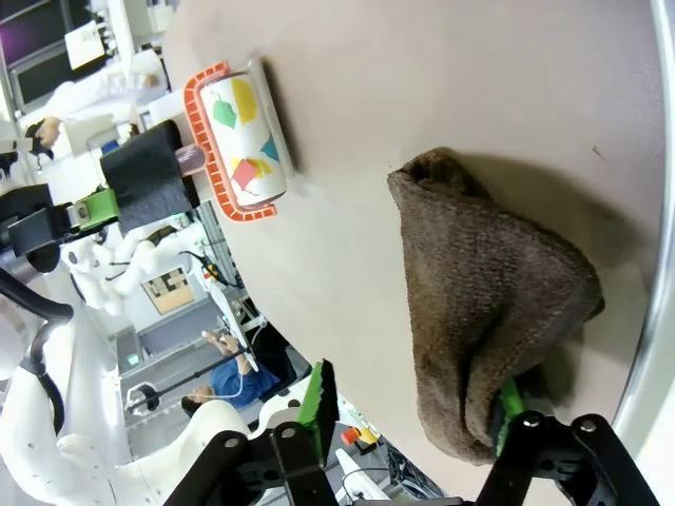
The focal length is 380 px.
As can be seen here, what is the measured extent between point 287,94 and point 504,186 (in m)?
0.19

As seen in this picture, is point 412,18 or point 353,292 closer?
point 412,18

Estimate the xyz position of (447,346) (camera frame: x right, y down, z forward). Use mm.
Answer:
(47, 33, 148)

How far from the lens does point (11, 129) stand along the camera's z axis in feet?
11.79

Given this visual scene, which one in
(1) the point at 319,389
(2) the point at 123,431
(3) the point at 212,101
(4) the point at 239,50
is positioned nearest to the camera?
(1) the point at 319,389

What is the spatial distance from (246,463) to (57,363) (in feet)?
12.82

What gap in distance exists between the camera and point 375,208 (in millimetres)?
246

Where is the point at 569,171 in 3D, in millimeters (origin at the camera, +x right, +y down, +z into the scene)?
(86, -34, 119)

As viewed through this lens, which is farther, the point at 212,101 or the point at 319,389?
the point at 212,101

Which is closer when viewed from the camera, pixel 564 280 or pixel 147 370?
pixel 564 280

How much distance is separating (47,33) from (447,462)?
6.24 m

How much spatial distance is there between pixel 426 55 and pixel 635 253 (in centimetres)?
11.9

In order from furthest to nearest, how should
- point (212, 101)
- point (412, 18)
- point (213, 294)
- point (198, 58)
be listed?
point (213, 294) > point (198, 58) > point (212, 101) > point (412, 18)

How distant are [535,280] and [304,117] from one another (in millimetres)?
214

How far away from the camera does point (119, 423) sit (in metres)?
3.58

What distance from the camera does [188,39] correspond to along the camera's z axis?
0.43 m

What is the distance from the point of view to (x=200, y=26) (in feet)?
1.21

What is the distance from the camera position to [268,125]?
0.956 feet

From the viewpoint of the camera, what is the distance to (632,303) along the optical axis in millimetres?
114

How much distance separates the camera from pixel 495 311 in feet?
0.42

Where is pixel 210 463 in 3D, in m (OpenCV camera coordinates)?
(-0.031, 0.051, 0.087)

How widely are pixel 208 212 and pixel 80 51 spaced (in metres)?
3.08

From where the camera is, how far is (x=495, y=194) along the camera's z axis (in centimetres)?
15.5
